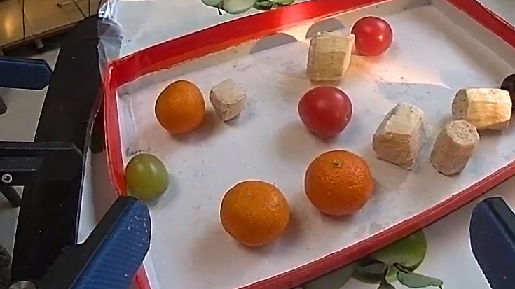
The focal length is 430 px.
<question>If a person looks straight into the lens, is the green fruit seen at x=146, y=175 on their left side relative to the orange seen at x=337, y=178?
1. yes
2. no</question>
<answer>2</answer>
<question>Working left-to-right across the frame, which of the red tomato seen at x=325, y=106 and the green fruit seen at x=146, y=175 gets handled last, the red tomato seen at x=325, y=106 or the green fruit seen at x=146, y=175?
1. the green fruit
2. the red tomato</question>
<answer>2</answer>
